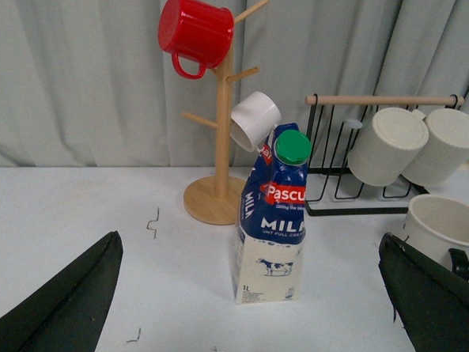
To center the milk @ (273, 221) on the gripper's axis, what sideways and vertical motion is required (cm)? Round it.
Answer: 4 centimetres right; 12 centimetres down.
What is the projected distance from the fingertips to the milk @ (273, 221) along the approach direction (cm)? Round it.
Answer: Approximately 15 centimetres.
